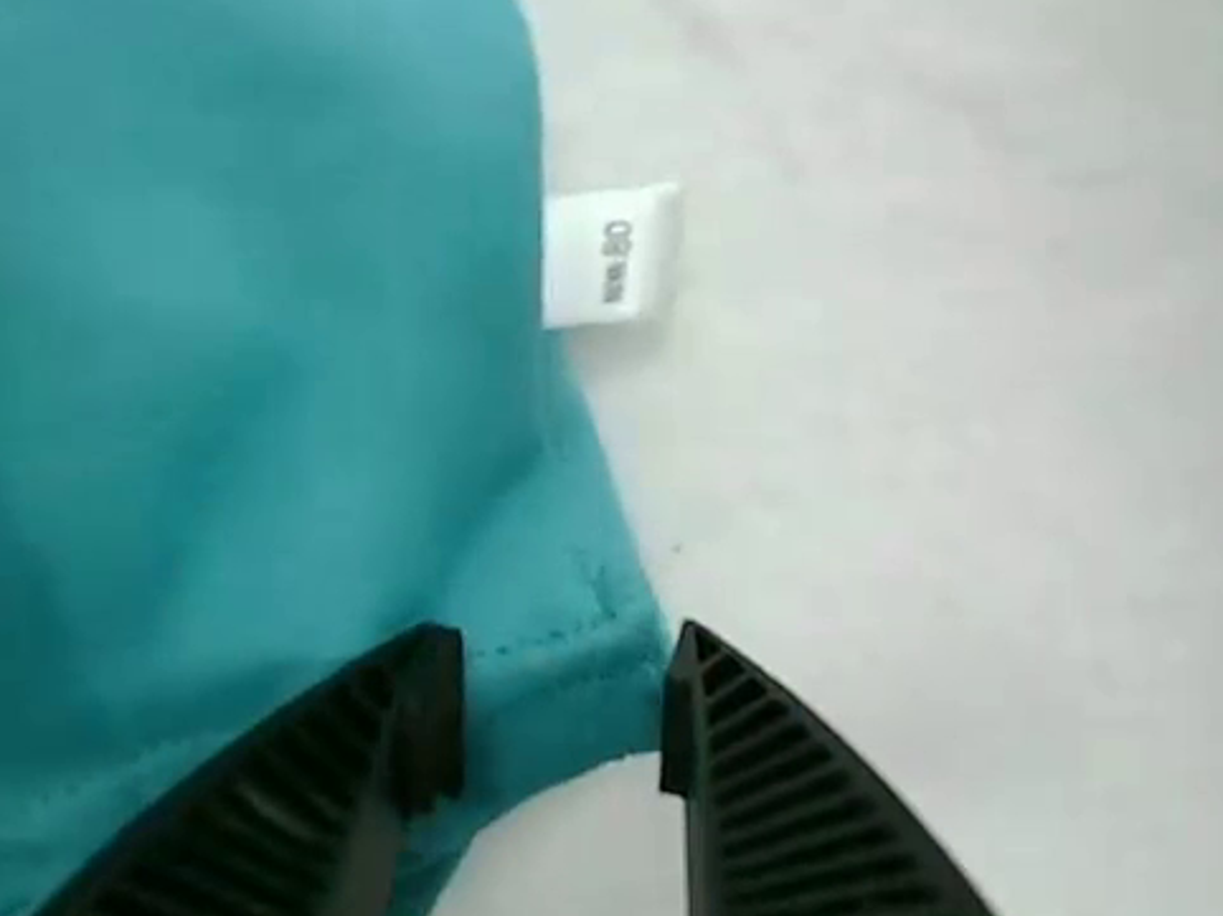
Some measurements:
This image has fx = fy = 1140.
Hey, how wide's the white label at x=607, y=262 (millimetres)?
For the white label at x=607, y=262, the width is 14 mm.
